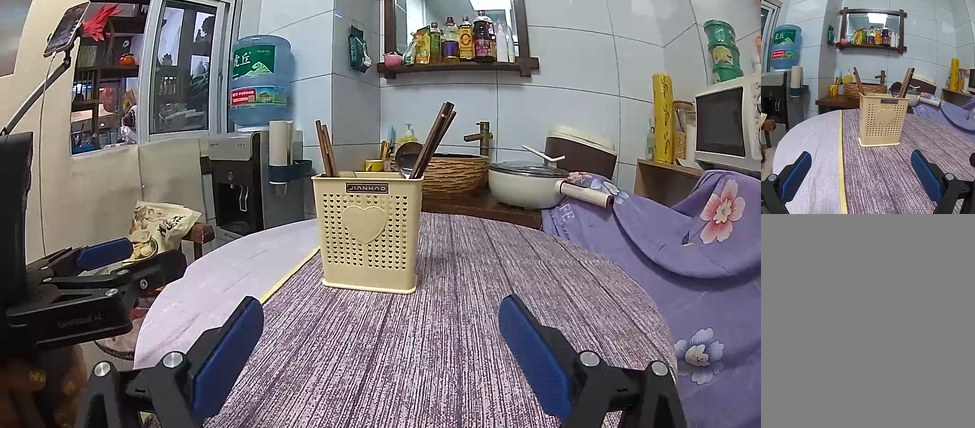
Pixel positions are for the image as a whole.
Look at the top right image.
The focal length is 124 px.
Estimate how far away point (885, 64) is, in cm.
126.0
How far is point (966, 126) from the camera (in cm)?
60.2
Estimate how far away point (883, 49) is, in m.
1.21
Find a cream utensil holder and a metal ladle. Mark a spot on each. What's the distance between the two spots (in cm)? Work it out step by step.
Cream utensil holder: pixel (883, 119), depth ≈ 34.9 cm
Metal ladle: pixel (895, 89), depth ≈ 38.8 cm
Gap across the image ≈ 10.9 cm
Depth gap = 38.8 - 34.9 = 3.9 cm
Distance = √(gap across the image² + depth gap²) = √(10.9² + 3.9²) = 11.6 cm
